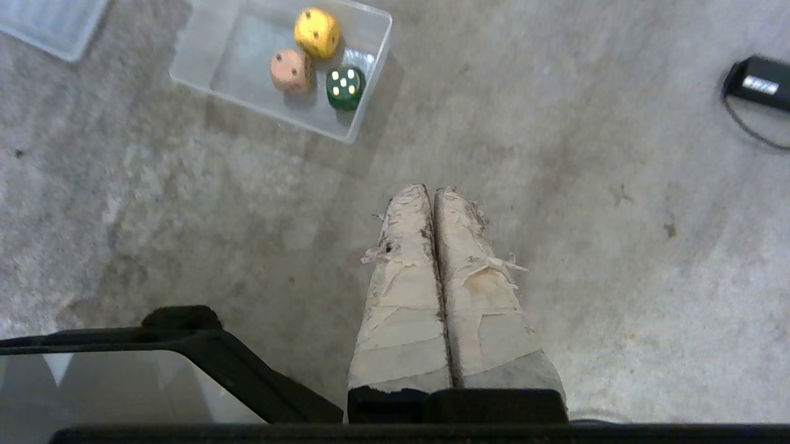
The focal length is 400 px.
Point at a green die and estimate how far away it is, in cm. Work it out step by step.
Location: (344, 78)
Endpoints: (345, 65), (345, 110)
Size in the image = 110 - 65 = 45 px
Real size ≈ 5.8 cm
Depth = focal length × real size / size in the image = 400 × 5.8 / 45 = 51.6 cm
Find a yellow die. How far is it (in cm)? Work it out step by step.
Location: (316, 28)
Endpoints: (296, 22), (338, 43)
Size in the image = √((338 - 296)² + (43 - 22)²) = 47 px
Real size ≈ 6.2 cm
Depth = focal length × real size / size in the image = 400 × 6.2 / 47 = 52.8 cm
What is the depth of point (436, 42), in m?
0.58
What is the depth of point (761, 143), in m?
0.56
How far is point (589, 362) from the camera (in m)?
0.56
